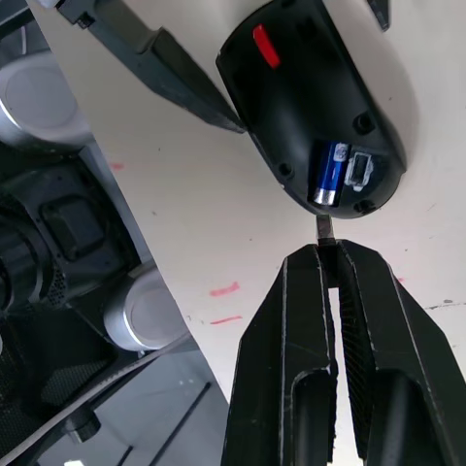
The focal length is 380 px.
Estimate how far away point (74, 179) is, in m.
0.390
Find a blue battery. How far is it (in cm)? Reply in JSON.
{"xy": [335, 150], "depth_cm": 16.8}
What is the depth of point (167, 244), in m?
0.229
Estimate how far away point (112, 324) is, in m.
0.403
